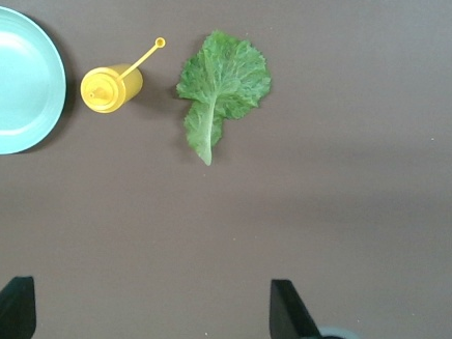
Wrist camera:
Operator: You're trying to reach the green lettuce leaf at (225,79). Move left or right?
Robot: right
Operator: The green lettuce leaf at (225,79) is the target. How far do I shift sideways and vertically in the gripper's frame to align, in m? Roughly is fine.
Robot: 0.07 to the right, 0.10 up
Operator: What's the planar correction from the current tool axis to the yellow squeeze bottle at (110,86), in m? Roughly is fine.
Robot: 0.06 to the left, 0.09 up
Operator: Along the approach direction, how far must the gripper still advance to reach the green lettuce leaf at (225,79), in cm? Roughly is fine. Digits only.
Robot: 38
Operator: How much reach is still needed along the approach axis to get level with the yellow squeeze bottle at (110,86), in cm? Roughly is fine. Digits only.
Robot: 25
